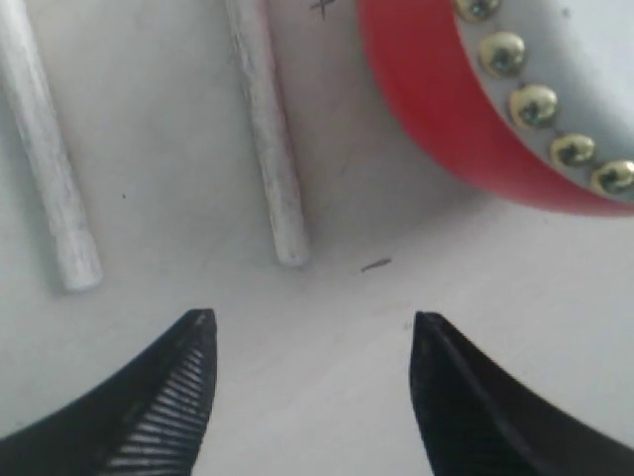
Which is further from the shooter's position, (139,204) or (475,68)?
(139,204)

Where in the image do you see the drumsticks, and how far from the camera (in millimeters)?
(272, 139), 192 millimeters

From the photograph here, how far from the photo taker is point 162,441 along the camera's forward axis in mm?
81

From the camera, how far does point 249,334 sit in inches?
8.19

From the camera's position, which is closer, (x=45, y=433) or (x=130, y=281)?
(x=45, y=433)

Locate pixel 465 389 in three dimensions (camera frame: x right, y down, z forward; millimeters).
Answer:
(26, 30, 85)

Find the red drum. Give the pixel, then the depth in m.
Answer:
[427,109], 0.133 m

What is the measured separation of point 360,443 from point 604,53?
19.1 centimetres

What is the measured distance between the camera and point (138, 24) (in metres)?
0.18

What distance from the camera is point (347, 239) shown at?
205mm

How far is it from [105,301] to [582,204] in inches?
6.80

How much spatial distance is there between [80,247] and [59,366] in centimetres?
5.3

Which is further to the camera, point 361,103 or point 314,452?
point 314,452

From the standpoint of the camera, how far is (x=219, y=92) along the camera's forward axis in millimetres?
187

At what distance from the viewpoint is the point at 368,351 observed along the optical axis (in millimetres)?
217

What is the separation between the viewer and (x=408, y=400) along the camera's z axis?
22.4cm

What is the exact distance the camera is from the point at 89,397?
0.08 meters

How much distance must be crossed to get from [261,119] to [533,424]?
0.480 feet

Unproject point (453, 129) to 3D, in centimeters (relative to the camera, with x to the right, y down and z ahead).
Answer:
(3.6, -2.3, 12.9)
